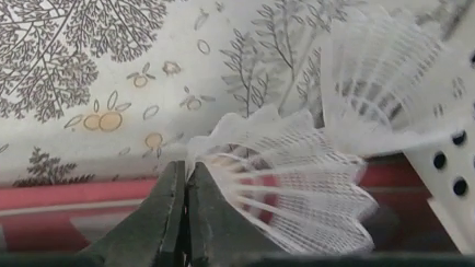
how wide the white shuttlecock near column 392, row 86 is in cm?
Probably around 6.1 cm.

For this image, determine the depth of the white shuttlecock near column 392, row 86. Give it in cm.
Around 22.0 cm.

